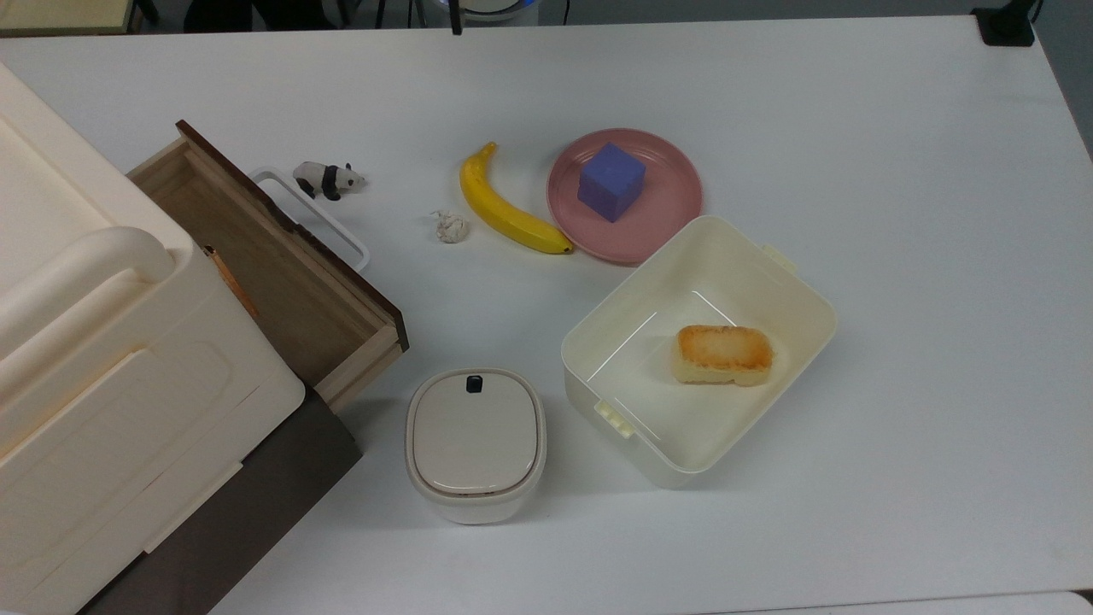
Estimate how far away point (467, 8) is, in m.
0.609
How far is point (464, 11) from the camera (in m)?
0.604
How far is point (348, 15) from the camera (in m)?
0.625
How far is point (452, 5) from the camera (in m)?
0.595
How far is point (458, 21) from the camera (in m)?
0.613
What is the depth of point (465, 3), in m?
0.603
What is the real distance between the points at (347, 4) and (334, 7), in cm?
1.1
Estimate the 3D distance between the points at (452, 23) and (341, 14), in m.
0.092
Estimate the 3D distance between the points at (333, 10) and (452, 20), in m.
0.099
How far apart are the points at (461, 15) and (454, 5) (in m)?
0.014
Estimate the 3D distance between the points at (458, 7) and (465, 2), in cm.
0.8
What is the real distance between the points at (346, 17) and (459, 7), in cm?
9.7
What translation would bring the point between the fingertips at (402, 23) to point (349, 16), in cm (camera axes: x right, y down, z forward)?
-4.3, -0.5, -0.2
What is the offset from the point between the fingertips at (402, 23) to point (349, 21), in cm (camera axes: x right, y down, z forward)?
-4.4, -0.1, -0.1
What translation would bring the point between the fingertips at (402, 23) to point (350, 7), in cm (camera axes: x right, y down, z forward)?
-4.3, -1.3, -0.2
